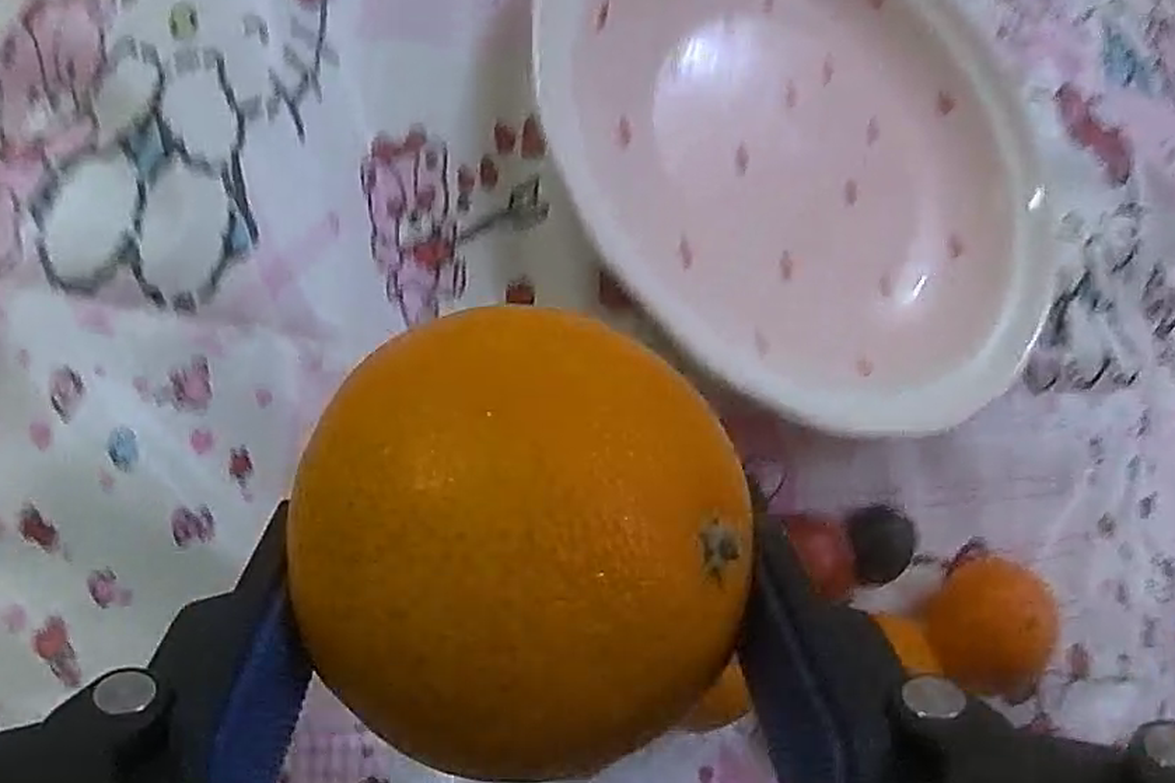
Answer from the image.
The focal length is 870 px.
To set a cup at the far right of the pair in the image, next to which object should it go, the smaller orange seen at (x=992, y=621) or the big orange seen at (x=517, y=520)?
The smaller orange.

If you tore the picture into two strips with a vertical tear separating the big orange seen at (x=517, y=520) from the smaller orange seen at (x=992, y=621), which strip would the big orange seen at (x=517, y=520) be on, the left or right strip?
Left.

